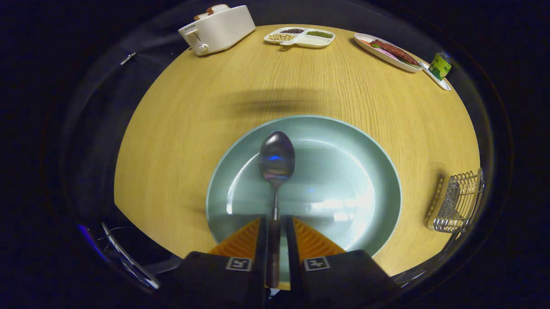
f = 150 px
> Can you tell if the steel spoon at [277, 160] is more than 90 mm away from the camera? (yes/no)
Yes
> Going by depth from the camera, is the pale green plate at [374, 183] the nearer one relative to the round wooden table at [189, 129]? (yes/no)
Yes
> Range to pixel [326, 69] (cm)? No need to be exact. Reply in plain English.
In this image, the depth of pixel [326, 69] is roughly 20 cm.
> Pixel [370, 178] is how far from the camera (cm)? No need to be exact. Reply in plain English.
Pixel [370, 178] appears at a camera distance of 14 cm.
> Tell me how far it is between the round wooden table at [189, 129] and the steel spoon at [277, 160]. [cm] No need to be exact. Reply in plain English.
The straight-line distance between the round wooden table at [189, 129] and the steel spoon at [277, 160] is 17 cm.
